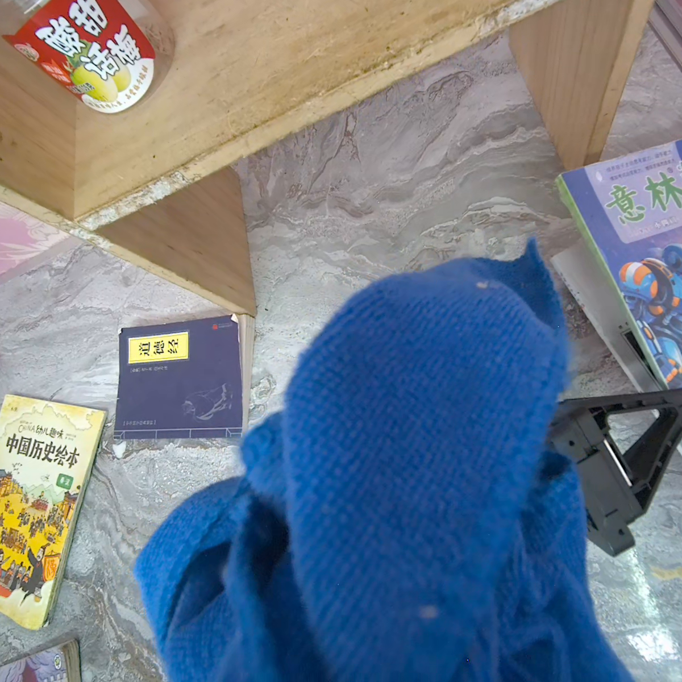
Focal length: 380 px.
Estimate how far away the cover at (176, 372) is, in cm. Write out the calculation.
Actual size ~ 13.2 cm
Edge pixels: (175, 323), (179, 438)
Size in pixels = sqrt((179 - 175)**2 + (438 - 323)**2) = 115 px
Depth = focal length * actual size / size in pixels = 380 * 13.2 / 115 = 43.6 cm
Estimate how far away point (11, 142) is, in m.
0.240
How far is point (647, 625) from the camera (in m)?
0.296
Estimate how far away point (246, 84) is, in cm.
25.5
